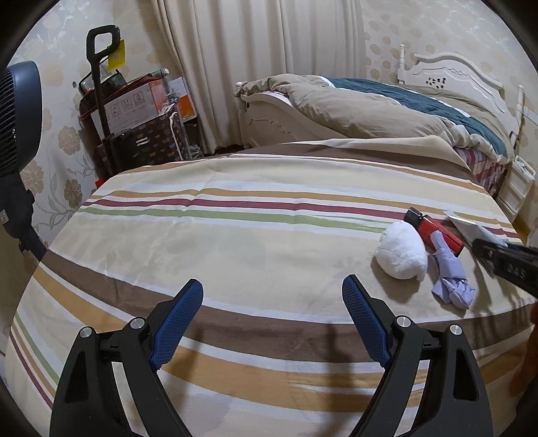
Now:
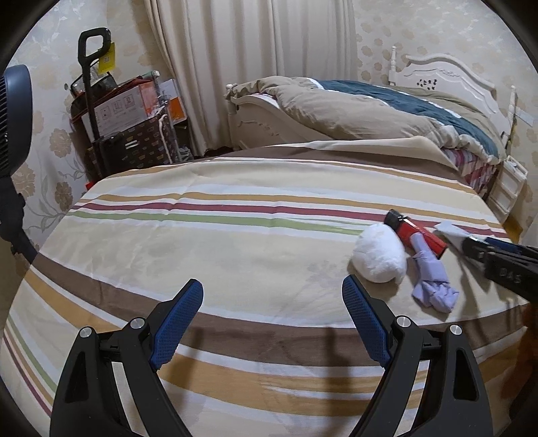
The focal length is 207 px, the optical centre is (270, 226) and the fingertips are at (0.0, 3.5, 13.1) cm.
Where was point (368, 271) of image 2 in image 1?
[393, 267]
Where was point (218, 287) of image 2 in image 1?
[243, 285]
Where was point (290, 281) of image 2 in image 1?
[316, 278]
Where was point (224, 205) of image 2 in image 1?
[245, 202]
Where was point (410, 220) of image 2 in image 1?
[429, 218]
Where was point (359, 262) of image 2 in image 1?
[383, 259]
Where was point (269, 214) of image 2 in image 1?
[292, 211]
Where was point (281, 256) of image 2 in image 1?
[306, 253]
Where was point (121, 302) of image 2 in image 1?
[139, 300]
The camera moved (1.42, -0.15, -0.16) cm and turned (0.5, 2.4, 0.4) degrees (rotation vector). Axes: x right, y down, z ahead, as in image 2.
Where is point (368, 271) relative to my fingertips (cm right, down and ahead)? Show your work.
In image 1: (393, 267)
Lens distortion: too large to triangulate
Estimated depth ≈ 13.5 cm
Right of the camera ≈ 7.1 cm
Down from the camera ≈ 3.3 cm
Offset = (right, down, depth) - fingertips = (7.1, 3.3, 13.5) - (0.0, 3.5, 13.1) = (7.1, -0.2, 0.4) cm
Between the fingers? no
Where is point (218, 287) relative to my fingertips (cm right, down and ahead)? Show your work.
In image 1: (243, 285)
Lens distortion: too large to triangulate
Estimated depth ≈ 15.2 cm
Right of the camera ≈ -4.1 cm
Down from the camera ≈ 4.8 cm
Offset = (right, down, depth) - fingertips = (-4.1, 4.8, 15.2) - (0.0, 3.5, 13.1) = (-4.1, 1.3, 2.1) cm
Between the fingers? no
